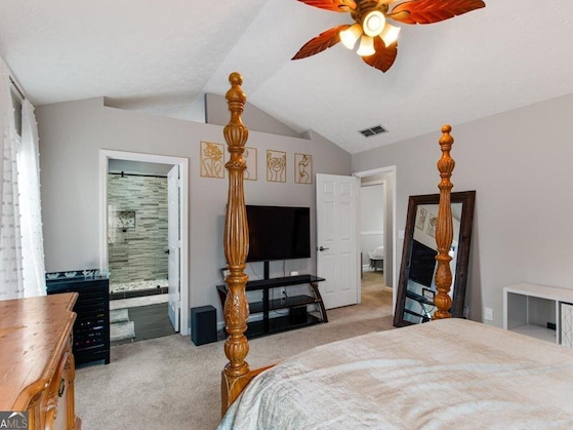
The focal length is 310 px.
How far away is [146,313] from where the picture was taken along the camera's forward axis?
4719 millimetres

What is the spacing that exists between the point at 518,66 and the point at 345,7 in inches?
73.2

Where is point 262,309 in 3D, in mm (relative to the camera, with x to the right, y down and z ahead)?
(-296, 1192, 3943)

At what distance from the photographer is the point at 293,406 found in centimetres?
114

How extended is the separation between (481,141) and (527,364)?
2785mm

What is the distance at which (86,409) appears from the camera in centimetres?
231

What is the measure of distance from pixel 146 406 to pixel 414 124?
13.3ft

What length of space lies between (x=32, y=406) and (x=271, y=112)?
4.33 m

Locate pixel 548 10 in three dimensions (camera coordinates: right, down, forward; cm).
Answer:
(184, -143, 214)

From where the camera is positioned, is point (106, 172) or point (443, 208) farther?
point (106, 172)

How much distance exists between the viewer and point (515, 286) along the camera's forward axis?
9.71ft

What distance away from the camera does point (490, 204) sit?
11.1 ft

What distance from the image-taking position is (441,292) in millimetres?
2334

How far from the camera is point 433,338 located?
172 cm

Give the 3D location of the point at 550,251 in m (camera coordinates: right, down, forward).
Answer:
(2.50, 0.35, 2.89)

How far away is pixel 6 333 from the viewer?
1.18m

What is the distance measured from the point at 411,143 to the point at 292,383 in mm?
3794

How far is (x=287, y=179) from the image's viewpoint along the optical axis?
463 cm

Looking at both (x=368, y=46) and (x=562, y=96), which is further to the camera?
(x=562, y=96)

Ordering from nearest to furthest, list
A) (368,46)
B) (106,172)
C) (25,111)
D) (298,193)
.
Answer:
(368,46) → (25,111) → (106,172) → (298,193)

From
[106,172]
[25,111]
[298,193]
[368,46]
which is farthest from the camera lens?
[298,193]

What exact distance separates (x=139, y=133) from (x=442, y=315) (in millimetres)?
3618

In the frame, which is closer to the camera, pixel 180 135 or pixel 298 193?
pixel 180 135
